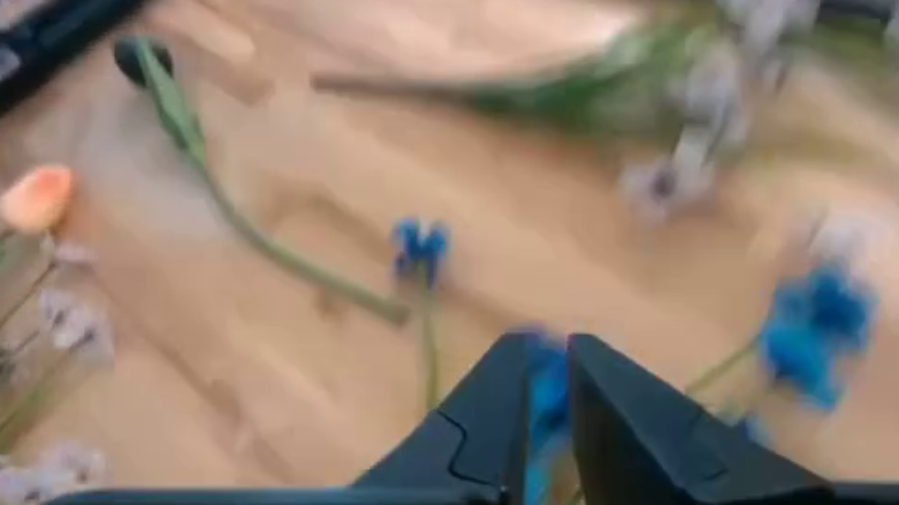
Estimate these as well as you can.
<question>How far does the hand have to reach forward to get level with the peach tulip?</question>
<answer>Ignoring sideways offset, the peach tulip is ahead of the fingertips along the approach axis by 10.3 inches.</answer>
<question>Is the peach tulip sitting left or right of the fingertips?</question>
<answer>The peach tulip lies to the gripper's left.</answer>
